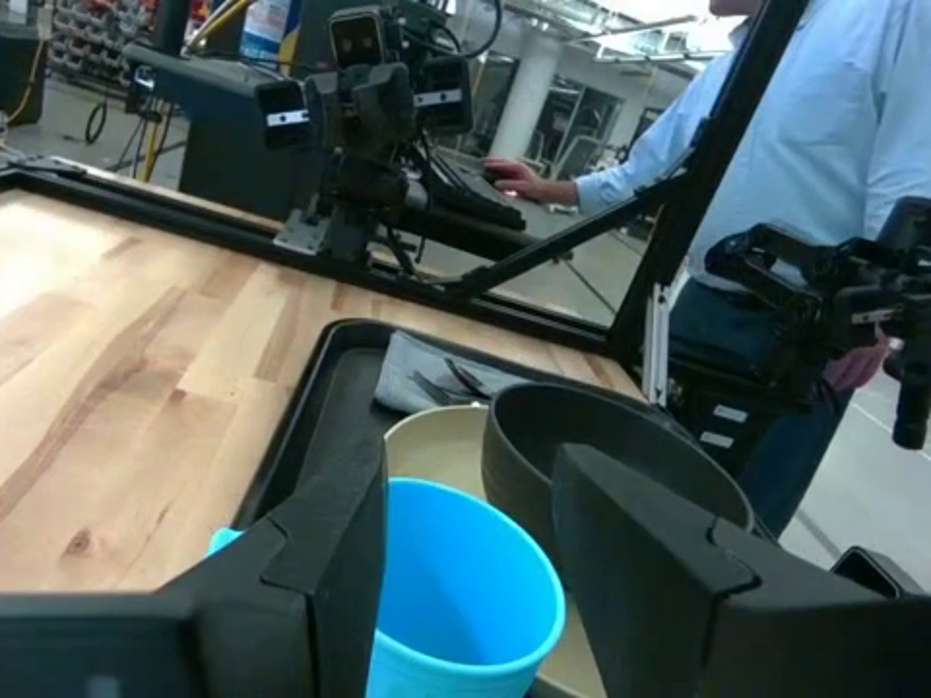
Tell me which is closer to the gripper: the cup at 472,594 or the small grey napkin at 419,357.

The cup.

